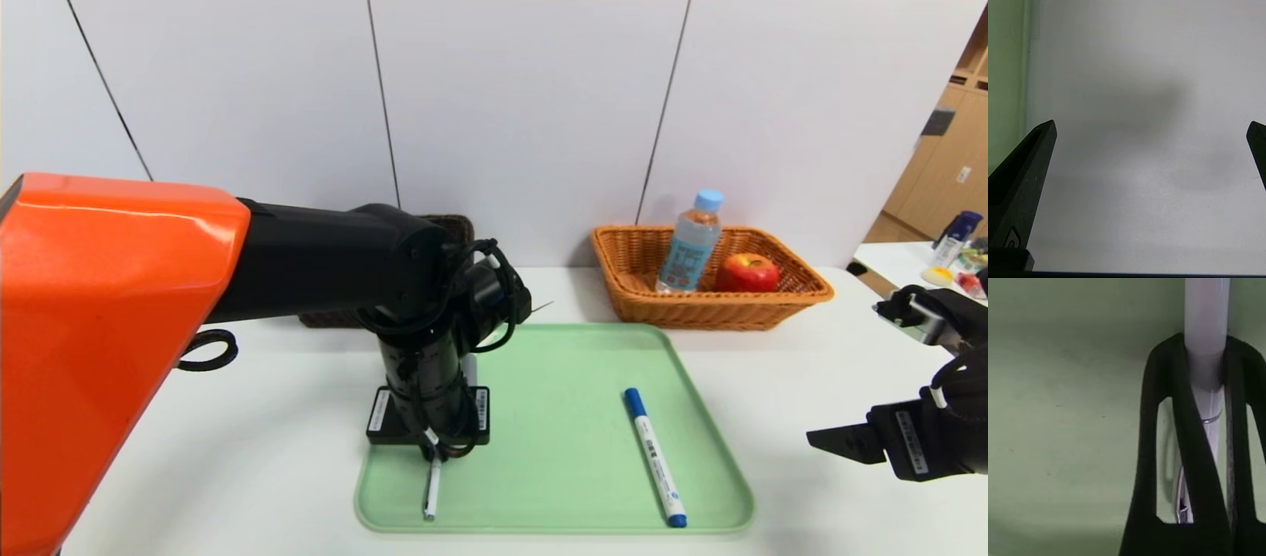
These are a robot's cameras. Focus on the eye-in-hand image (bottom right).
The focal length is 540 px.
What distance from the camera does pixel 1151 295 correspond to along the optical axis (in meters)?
0.11

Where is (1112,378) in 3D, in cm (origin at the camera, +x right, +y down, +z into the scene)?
(-0.3, -0.9, 12.6)

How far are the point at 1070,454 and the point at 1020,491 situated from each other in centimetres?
2.1

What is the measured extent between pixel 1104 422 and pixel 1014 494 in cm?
3.9

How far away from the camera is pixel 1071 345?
120 millimetres

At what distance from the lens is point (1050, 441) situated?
0.463 feet

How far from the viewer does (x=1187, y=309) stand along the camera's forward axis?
0.11 meters

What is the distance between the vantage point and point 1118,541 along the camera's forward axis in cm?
16.5

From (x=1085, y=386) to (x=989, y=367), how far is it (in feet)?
0.07

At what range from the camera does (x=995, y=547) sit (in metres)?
0.16

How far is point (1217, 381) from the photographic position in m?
0.12

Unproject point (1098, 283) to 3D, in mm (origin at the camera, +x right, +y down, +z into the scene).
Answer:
(-6, -28, 109)

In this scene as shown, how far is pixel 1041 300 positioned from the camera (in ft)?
0.37

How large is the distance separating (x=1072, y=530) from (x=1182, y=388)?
3.18 inches

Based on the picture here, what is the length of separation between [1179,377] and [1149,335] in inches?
0.74

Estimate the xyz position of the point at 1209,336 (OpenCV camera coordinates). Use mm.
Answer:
(17, -16, 108)

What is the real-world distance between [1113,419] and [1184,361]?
1.28 inches

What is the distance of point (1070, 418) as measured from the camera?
5.32 inches
